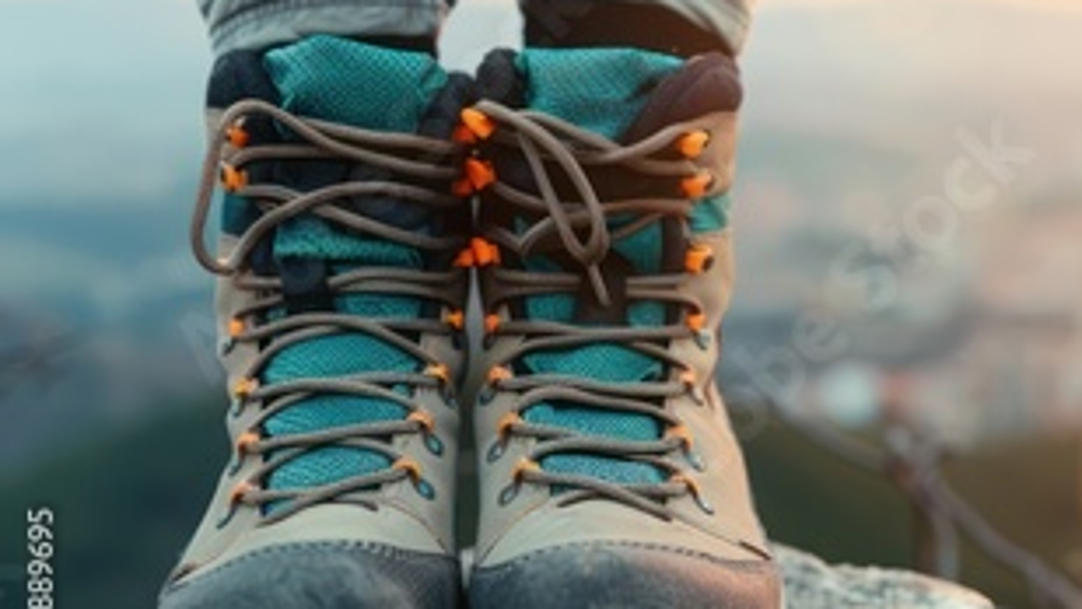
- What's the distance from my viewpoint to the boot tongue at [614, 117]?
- It's 107.8 cm away.
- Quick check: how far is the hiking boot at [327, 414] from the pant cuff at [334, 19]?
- About 15.4 cm, straight-line.
